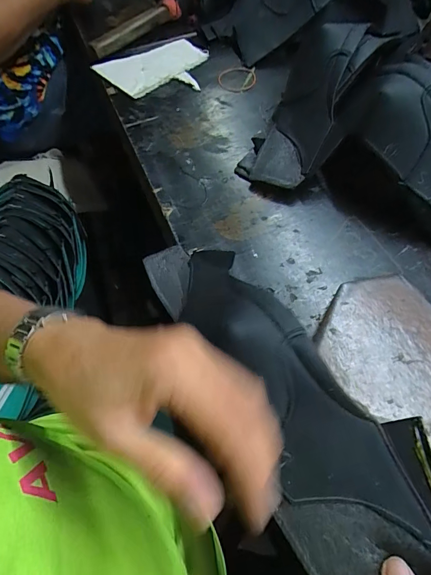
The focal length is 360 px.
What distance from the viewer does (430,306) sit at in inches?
13.86

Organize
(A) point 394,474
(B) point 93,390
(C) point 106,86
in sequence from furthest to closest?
(C) point 106,86 > (A) point 394,474 > (B) point 93,390

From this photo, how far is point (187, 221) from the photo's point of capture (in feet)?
1.418

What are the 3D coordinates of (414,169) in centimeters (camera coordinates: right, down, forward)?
(20.3, -12.0, 36.7)

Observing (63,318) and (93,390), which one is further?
(63,318)

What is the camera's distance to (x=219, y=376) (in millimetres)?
181

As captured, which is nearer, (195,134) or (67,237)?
(195,134)

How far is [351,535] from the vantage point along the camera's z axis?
0.208m

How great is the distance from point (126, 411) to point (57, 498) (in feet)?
0.304

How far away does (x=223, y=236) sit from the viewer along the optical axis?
0.422 meters

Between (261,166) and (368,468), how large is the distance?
1.129 ft

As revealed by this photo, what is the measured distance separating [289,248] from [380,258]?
100 mm

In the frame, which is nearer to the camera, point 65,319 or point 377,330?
point 65,319

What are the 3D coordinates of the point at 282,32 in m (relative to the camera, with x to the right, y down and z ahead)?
(0.098, -0.372, 0.526)

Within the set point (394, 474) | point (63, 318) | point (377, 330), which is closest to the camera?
point (394, 474)

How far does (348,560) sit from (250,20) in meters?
0.644

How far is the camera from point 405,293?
35.7 cm

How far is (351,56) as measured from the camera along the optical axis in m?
0.394

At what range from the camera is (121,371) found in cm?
17.7

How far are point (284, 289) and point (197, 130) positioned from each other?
0.271 m

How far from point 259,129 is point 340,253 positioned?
21.1 centimetres

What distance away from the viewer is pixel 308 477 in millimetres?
227

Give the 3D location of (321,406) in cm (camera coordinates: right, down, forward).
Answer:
(6.8, 7.6, 23.1)
